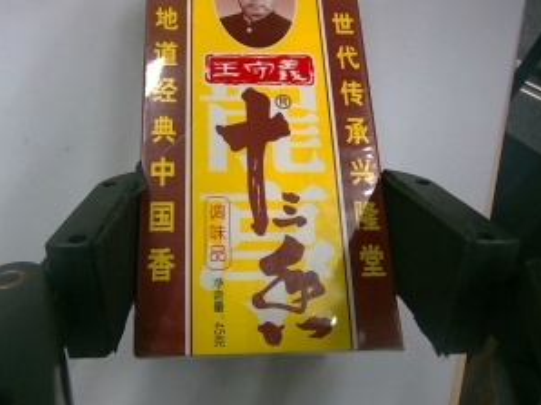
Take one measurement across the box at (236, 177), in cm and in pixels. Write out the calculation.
Real size ≈ 5.1 cm
Opposite edges: (147, 177), (378, 177)
Size in pixels = 378 − 147 = 231 px
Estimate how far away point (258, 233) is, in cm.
8.2
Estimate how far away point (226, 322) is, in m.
0.077
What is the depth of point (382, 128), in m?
0.144
